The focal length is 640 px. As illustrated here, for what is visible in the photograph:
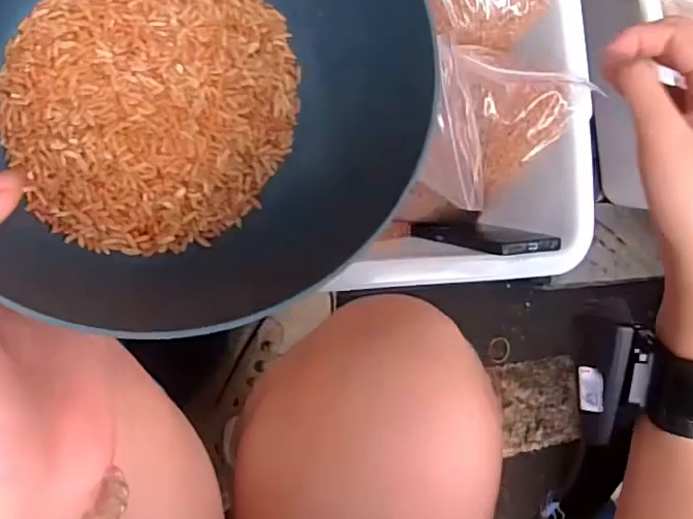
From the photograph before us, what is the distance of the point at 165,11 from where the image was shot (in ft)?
0.68

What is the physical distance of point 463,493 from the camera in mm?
283

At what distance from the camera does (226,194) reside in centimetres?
21.9

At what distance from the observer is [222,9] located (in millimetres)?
216

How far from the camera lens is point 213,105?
214 millimetres

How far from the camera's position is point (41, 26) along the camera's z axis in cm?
19.3

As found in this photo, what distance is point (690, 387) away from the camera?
0.829ft
